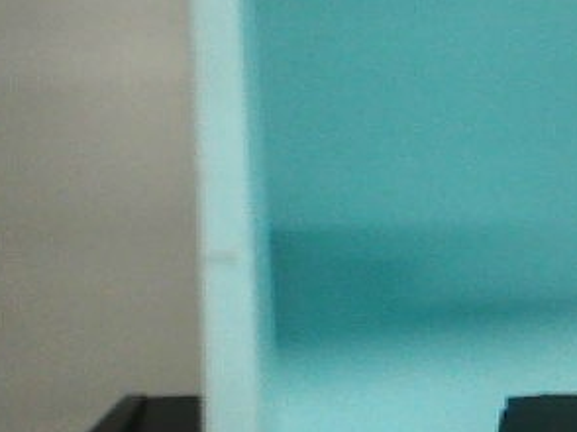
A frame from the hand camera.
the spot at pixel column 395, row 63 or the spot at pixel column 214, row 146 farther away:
spot at pixel column 395, row 63
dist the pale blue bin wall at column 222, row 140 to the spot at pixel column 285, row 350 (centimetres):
14
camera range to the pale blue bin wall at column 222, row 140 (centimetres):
9
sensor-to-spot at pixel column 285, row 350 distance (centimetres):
23
